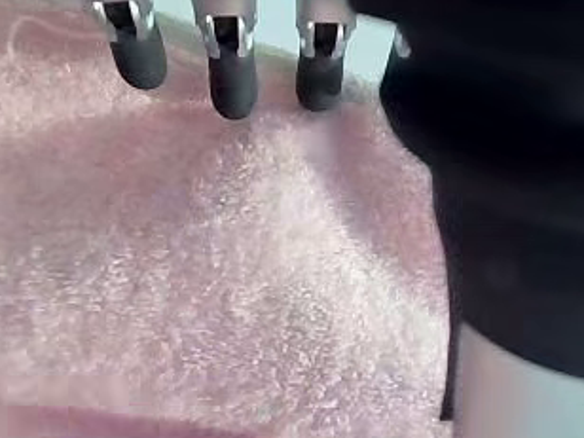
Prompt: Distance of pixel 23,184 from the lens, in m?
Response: Roughly 0.152 metres.

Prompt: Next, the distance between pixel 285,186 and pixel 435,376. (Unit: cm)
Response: Roughly 6.7 centimetres.

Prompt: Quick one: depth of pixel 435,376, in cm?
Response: Roughly 15.9 centimetres.

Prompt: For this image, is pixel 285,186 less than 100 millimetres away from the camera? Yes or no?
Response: No.

